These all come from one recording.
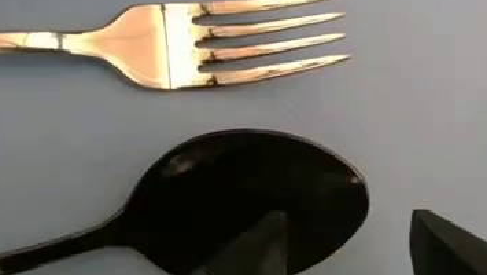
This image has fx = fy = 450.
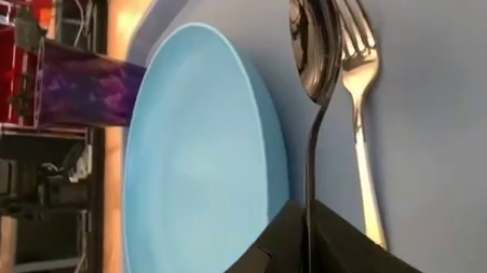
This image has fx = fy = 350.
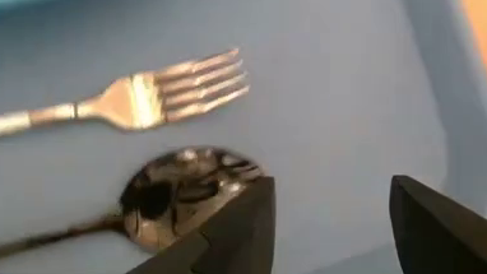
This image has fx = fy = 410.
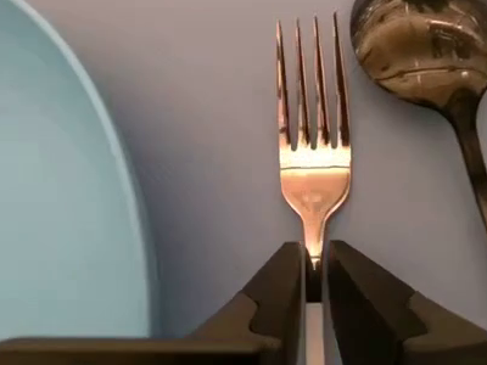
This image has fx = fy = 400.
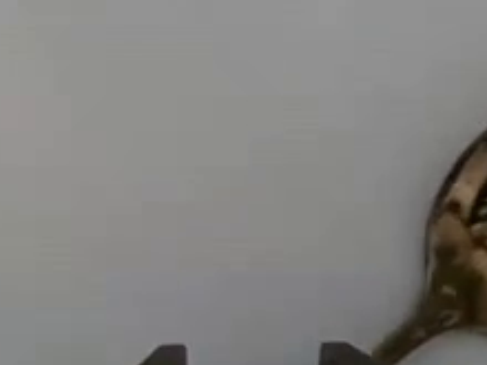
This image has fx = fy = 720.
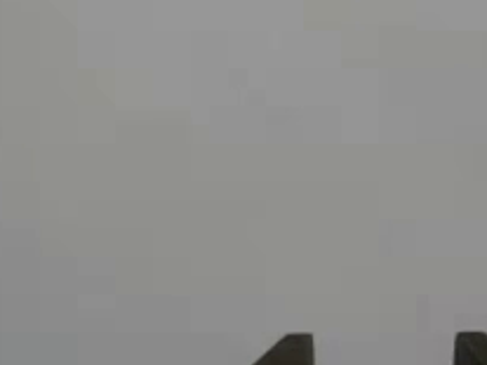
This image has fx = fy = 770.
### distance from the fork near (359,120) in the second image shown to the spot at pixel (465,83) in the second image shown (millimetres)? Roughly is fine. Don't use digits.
forty-seven millimetres

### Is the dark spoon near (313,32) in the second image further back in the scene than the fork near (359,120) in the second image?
no

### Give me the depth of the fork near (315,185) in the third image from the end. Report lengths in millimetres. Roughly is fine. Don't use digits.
one hundred thirteen millimetres

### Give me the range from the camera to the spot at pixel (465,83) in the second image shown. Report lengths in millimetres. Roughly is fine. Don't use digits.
one hundred twenty-two millimetres

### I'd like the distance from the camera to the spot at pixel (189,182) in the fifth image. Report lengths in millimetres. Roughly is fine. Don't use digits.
one hundred thirty-five millimetres

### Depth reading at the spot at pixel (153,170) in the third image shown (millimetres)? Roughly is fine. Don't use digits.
one hundred sixty-one millimetres

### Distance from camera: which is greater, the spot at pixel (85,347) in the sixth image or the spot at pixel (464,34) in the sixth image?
the spot at pixel (464,34) in the sixth image

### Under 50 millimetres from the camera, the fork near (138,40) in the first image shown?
no

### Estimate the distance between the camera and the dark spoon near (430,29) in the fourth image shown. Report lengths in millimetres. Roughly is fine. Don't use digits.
one hundred five millimetres

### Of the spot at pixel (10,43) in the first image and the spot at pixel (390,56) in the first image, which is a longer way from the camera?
the spot at pixel (390,56) in the first image

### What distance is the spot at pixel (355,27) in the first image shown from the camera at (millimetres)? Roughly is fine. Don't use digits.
one hundred twenty-eight millimetres

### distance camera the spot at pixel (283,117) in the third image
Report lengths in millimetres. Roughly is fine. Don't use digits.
one hundred eighty millimetres

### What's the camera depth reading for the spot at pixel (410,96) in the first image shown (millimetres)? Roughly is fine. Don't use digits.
one hundred thirty-one millimetres

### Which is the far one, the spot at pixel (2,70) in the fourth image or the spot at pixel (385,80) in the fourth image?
the spot at pixel (2,70) in the fourth image

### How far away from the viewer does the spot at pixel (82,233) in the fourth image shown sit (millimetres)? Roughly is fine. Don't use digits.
one hundred twenty-nine millimetres

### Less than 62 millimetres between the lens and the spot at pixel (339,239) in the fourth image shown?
no

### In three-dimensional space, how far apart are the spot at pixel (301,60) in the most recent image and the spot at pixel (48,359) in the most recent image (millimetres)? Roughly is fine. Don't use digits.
one hundred two millimetres

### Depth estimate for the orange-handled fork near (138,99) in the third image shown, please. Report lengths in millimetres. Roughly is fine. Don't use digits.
one hundred sixty-five millimetres

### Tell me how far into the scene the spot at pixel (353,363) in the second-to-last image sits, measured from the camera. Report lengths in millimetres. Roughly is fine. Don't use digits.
ninety-six millimetres

